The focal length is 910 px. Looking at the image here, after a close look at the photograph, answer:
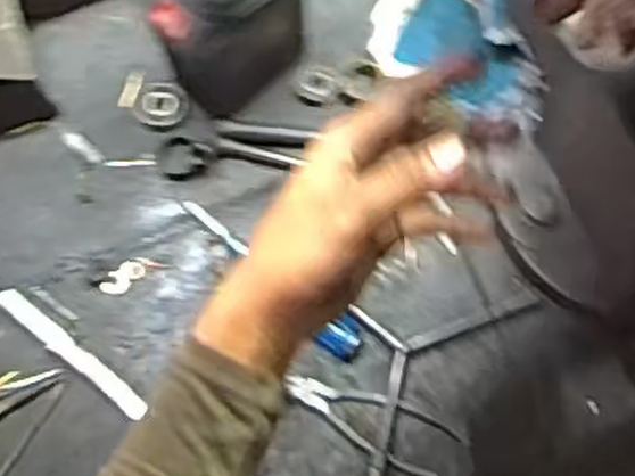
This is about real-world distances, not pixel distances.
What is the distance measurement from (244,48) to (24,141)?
231 mm

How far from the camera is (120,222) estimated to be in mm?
816

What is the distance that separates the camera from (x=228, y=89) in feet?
2.375

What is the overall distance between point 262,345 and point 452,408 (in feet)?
1.048

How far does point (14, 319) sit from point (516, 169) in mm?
434

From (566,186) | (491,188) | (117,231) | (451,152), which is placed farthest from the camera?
(117,231)

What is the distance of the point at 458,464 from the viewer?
0.709 m

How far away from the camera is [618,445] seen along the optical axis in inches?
28.70

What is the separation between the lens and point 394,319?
75.5 cm

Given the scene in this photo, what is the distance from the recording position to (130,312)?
0.777 m

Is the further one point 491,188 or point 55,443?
point 55,443

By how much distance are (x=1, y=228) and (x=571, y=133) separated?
49.4 centimetres

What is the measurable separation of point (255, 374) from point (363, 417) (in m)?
0.302

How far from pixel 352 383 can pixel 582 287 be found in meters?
0.201

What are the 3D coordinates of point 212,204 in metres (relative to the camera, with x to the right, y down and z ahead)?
(-0.090, -0.029, 0.791)

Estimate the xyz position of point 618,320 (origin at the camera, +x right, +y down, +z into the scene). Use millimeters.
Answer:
(233, 64, 694)

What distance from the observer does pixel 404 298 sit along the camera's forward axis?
765 mm

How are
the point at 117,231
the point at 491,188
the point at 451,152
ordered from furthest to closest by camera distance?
the point at 117,231, the point at 491,188, the point at 451,152

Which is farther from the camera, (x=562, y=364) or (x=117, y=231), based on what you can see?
(x=117, y=231)

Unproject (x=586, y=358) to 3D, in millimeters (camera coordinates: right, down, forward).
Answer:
(221, 99, 738)

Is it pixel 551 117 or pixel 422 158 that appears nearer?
pixel 422 158

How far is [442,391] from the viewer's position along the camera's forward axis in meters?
0.735

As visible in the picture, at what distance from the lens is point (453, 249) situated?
0.765 m
